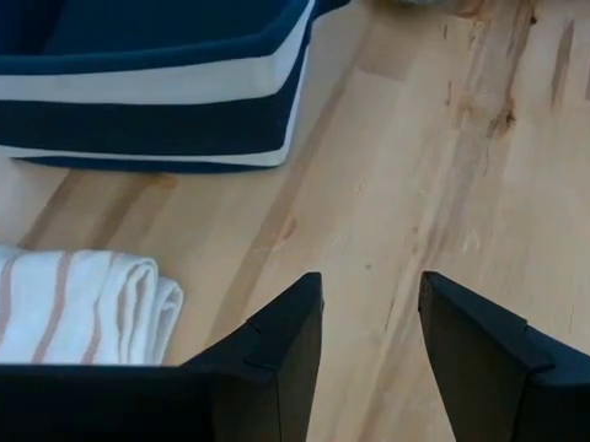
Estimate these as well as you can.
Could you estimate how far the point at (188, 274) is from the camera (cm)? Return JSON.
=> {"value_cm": 27.1}
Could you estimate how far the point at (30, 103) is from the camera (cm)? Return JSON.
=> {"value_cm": 21.1}
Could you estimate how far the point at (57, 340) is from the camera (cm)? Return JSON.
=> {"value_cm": 25.1}
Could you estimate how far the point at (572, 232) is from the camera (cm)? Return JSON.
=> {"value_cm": 24.7}
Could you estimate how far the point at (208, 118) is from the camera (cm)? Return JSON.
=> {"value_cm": 21.4}
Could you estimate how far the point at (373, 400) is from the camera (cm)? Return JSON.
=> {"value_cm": 22.6}
